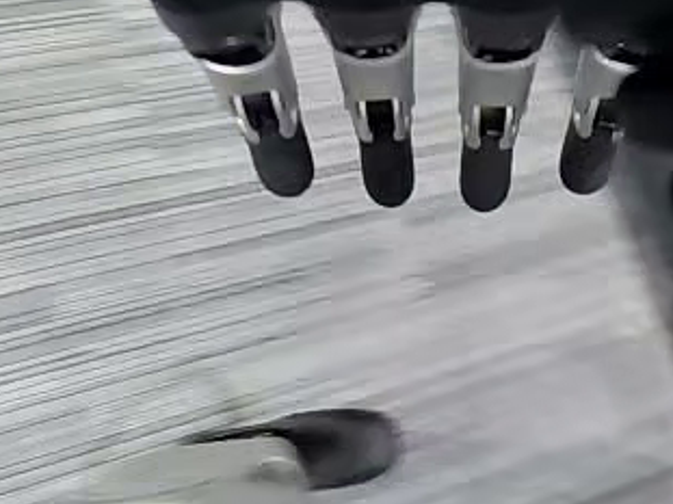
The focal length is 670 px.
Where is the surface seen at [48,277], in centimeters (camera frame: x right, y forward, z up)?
(-22.9, 62.0, -2.6)

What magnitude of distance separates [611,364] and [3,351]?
53.2cm

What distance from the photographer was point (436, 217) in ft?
2.191

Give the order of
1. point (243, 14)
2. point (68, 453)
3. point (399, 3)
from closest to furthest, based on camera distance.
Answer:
point (399, 3) < point (243, 14) < point (68, 453)

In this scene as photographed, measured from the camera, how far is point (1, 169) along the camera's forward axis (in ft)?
2.120

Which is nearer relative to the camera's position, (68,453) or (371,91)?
(371,91)

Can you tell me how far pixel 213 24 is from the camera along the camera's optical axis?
119mm

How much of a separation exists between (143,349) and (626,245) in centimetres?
47.7

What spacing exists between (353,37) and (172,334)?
19.37 inches

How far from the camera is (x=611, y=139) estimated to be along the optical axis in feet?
0.491

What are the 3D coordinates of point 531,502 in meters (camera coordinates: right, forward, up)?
(0.177, 0.584, -0.232)

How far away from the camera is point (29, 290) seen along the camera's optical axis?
615 mm

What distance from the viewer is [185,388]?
1.959ft

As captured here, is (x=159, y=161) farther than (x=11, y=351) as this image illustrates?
Yes

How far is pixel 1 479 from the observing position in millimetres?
566

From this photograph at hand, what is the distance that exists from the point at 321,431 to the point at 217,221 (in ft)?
0.688

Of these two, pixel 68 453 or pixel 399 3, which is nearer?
pixel 399 3

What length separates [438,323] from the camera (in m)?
0.633

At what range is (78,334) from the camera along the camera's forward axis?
60.7 centimetres

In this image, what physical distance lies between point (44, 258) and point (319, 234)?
22.1 centimetres

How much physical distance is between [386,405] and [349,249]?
150mm

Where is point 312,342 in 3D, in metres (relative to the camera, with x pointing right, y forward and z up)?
(-0.021, 0.617, -0.082)

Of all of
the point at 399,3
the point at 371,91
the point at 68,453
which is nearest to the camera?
the point at 399,3
